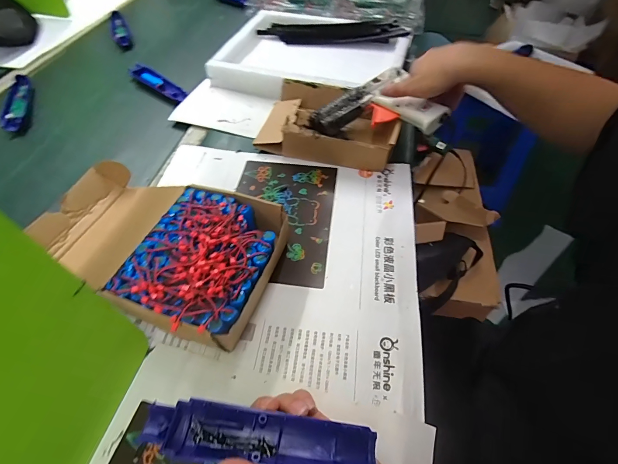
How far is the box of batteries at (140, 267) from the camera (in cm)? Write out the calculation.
Edge pixels: (31, 223), (246, 326)
True size ≈ 28.6 cm
Size in pixels = √((246 - 31)² + (326 - 223)²) = 238 px
Focal length ≈ 340 px
Distance from the camera = focal length · true size / size in pixels = 340 · 28.6 / 238 = 40.9 cm
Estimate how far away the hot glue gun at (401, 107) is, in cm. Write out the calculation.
Edge pixels: (312, 113), (450, 112)
True size ≈ 21.4 cm
Size in pixels = √((450 - 312)² + (113 - 112)²) = 138 px
Distance from the camera = focal length · true size / size in pixels = 340 · 21.4 / 138 = 52.7 cm
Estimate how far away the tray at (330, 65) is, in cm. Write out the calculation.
Edge pixels: (223, 45), (400, 65)
True size ≈ 37.5 cm
Size in pixels = √((400 - 223)² + (65 - 45)²) = 178 px
Distance from the camera = focal length · true size / size in pixels = 340 · 37.5 / 178 = 71.6 cm
